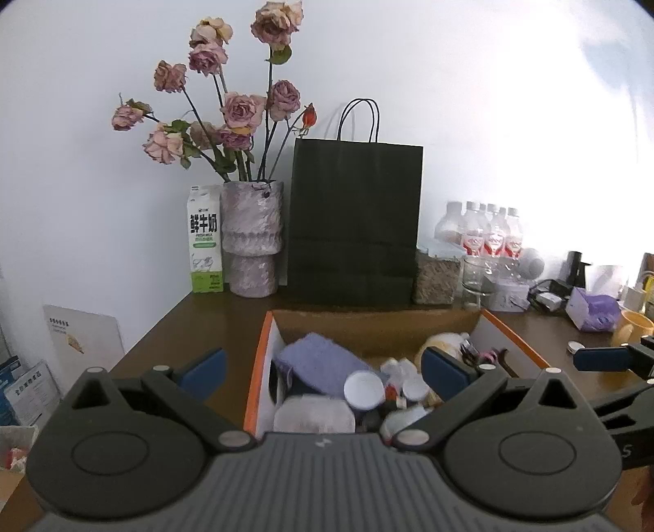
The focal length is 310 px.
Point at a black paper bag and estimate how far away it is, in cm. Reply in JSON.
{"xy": [355, 194], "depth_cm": 56.9}
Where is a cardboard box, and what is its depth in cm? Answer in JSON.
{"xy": [375, 337], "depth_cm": 42.9}
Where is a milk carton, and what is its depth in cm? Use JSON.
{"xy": [203, 206], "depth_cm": 59.5}
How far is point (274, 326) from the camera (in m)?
0.395
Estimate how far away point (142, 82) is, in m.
0.585
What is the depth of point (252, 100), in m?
0.432
